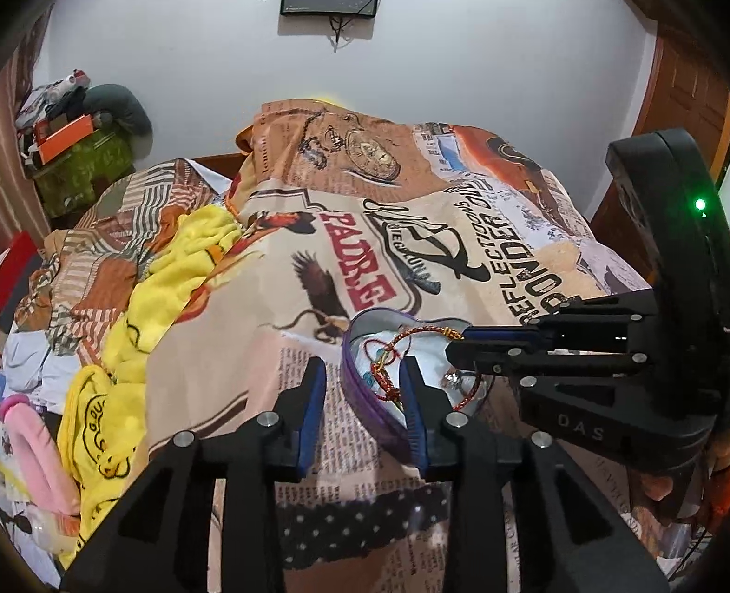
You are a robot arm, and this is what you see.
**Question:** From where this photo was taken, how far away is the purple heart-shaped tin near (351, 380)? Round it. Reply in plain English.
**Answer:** Looks like 0.16 m.

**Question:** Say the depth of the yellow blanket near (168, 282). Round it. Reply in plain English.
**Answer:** I'd estimate 0.28 m.

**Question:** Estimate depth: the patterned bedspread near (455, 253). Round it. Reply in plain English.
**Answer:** The patterned bedspread near (455, 253) sits about 0.27 m away.

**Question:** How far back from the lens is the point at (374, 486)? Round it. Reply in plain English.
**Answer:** Somewhere near 0.14 m.

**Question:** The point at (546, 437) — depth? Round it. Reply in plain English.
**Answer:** The depth is 0.07 m.

